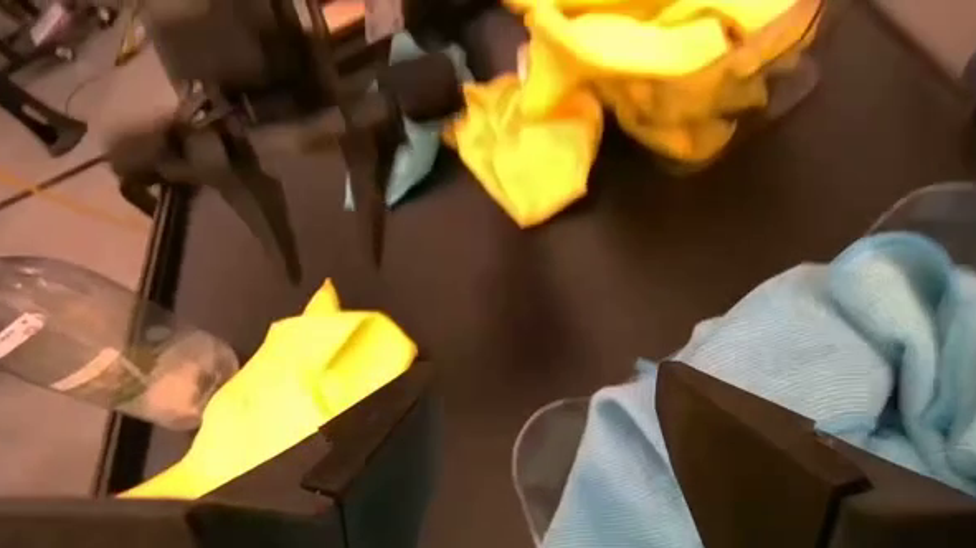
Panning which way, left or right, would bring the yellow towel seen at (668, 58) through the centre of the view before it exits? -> Right.
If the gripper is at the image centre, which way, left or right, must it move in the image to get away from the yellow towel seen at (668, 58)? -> Left.
